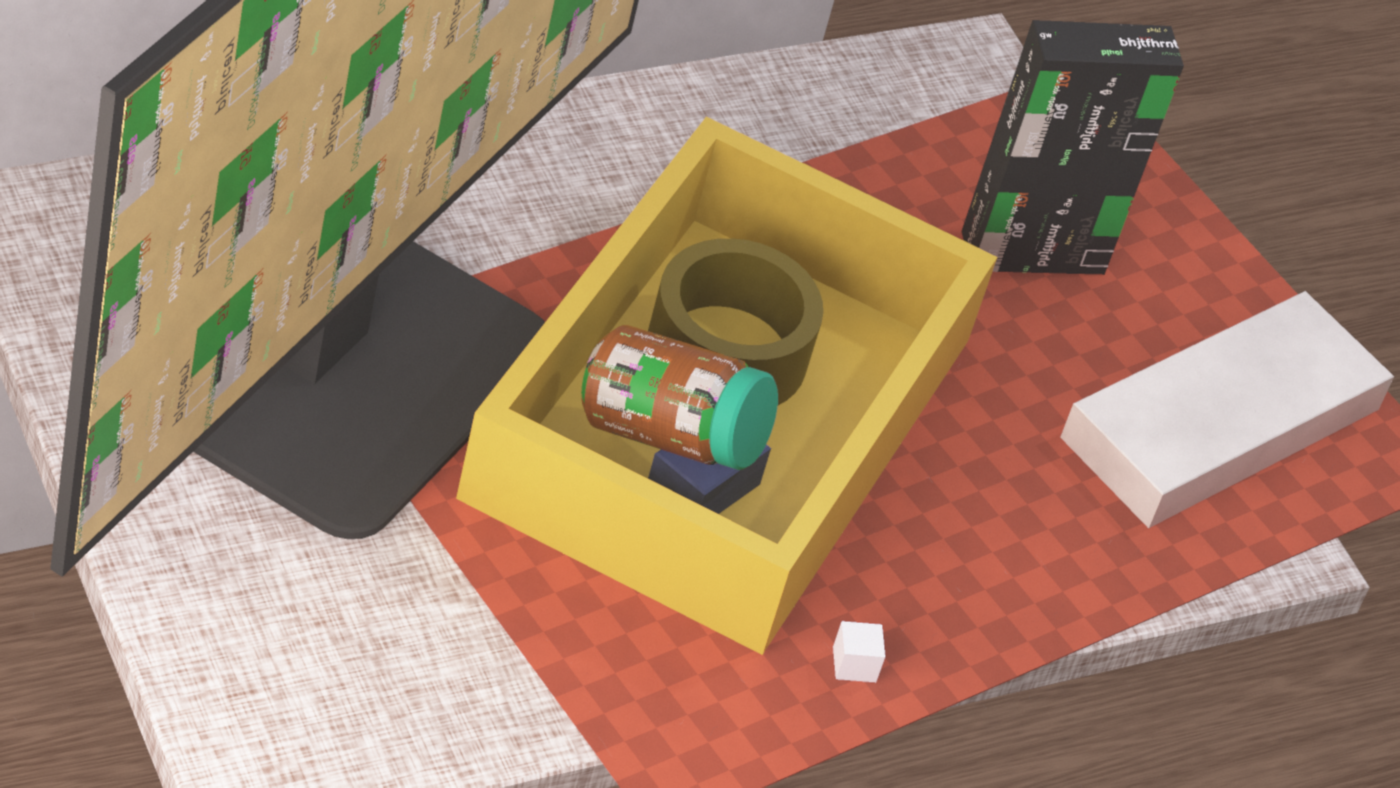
Could you check if the monitor near (302,250) is closer to the camera than 1 m?
No.

How far does the camera sit from the surface at (531,413)? Answer in m.
Estimated at 2.29 m.

Nearer to camera: the box near (1072,145), or the surface at (284,214)?
The surface at (284,214) is nearer.

Please report the distance between the lens and the jar near (679,398). Answer in m.
Depth: 2.24 m.

How distant is the box near (1072,145) from the jar near (679,398)? Answer in m.
Just about 0.33 m.

